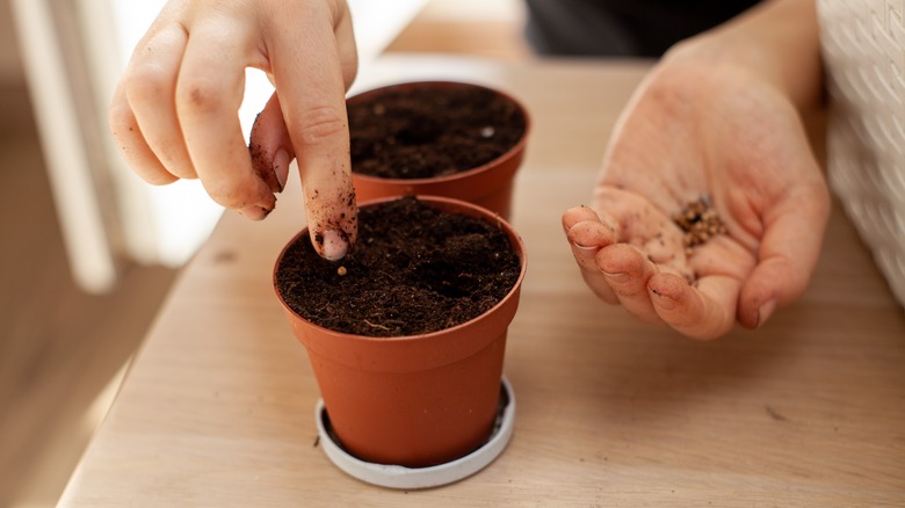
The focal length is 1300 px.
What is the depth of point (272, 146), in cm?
57.3
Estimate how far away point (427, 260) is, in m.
0.597
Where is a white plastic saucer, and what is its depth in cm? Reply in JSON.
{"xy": [431, 471], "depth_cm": 58.9}
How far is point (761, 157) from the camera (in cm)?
68.8
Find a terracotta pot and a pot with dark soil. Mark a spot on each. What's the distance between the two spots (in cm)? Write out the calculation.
Terracotta pot: pixel (413, 377), depth ~ 56.4 cm
Pot with dark soil: pixel (408, 326), depth ~ 56.3 cm
Offset across the image ~ 2.2 cm
Depth offset = 56.4 - 56.3 = 0.1 cm
Total distance = sqrt(offset across the image**2 + depth offset**2) = sqrt(2.2**2 + 0.1**2) = 2.2 cm
